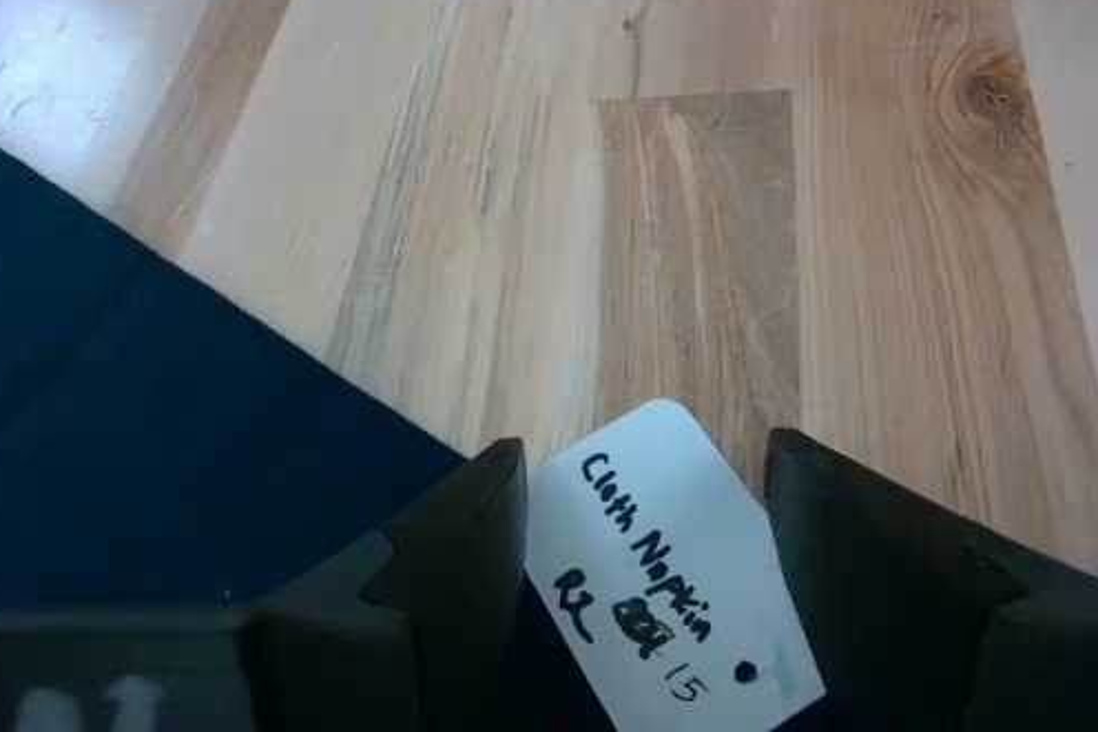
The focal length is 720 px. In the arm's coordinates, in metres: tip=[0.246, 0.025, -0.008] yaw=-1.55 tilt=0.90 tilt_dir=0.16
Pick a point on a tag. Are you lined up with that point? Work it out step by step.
Tag: pixel (663, 565)
Spot straight below the gripper: (644, 472)
Gap right in the image ≈ 0.002 m
Gap up in the image ≈ -0.015 m
Image right, in the arm's axes = (cos(yaw), sin(yaw)) = (cos(-1.55), sin(-1.55)) = (0.021, -1.000)
Image up, in the arm's axes = (-sin(yaw), cos(yaw)) = (1.000, 0.021)
Move = gap right × image right + gap up × image up = 0.002 × (0.021, -1.000) + (-0.015) × (1.000, 0.021) = (-0.015, -0.002) m
New position = tip + move = (0.246, 0.025) + (-0.015, -0.002) = (0.231, 0.023) m
Distance to move = √((-0.015)² + (-0.002)²) = 0.015 m
Lined up (within 0.02 m)? 0.015 < 0.02, so yes
